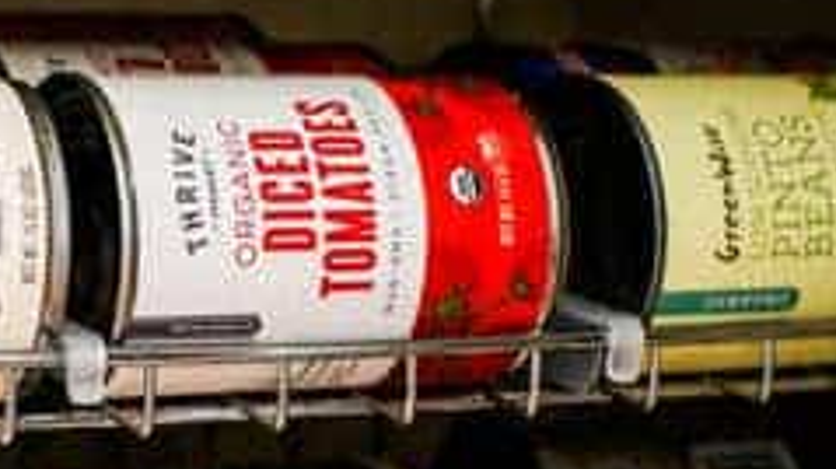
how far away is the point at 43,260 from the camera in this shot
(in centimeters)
86.1 cm
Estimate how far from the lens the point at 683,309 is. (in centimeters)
91.6 cm
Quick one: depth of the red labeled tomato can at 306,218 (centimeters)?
88.1 cm
